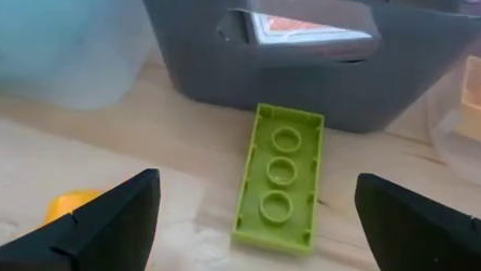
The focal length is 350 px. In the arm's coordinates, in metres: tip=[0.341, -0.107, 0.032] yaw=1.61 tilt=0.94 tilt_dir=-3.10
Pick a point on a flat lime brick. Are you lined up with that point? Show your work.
Flat lime brick: pixel (280, 177)
Going straight down, the gripper lands at: (253, 226)
Error right in the image ≈ 0.013 m
Error up in the image ≈ 0.023 m
Image right, in the arm's axes = (cos(yaw), sin(yaw)) = (cos(1.61), sin(1.61)) = (-0.039, 0.999)
Image up, in the arm's axes = (-sin(yaw), cos(yaw)) = (-0.999, -0.039)
Move = error right × image right + error up × image up = 0.013 × (-0.039, 0.999) + 0.023 × (-0.999, -0.039) = (-0.023, 0.012) m
Target = tip + move = (0.341, -0.107) + (-0.023, 0.012) = (0.318, -0.095) m
Distance to move = √((-0.023)² + 0.012²) = 0.026 m
Lined up (within 0.02 m)? 0.026 ≥ 0.02, so no
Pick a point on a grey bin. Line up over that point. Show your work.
Grey bin: pixel (314, 49)
Going straight down, the gripper lands at: (253, 226)
Error right in the image ≈ 0.023 m
Error up in the image ≈ 0.055 m
Image right, in the arm's axes = (cos(yaw), sin(yaw)) = (cos(1.61), sin(1.61)) = (-0.039, 0.999)
Image up, in the arm's axes = (-sin(yaw), cos(yaw)) = (-0.999, -0.039)
Move = error right × image right + error up × image up = 0.023 × (-0.039, 0.999) + 0.055 × (-0.999, -0.039) = (-0.056, 0.021) m
Target = tip + move = (0.341, -0.107) + (-0.056, 0.021) = (0.285, -0.086) m
Distance to move = √((-0.056)² + 0.021²) = 0.060 m
Lined up to begin with (within 0.02 m)? 0.060 ≥ 0.02, so no
